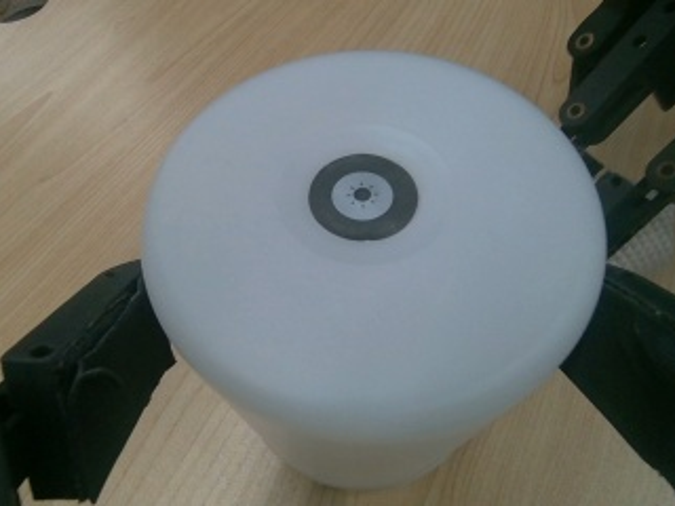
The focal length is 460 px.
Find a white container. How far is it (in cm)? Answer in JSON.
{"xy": [374, 298], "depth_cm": 6.5}
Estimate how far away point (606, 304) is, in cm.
7.5
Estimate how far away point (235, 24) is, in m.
0.311
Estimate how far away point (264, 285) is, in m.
0.067
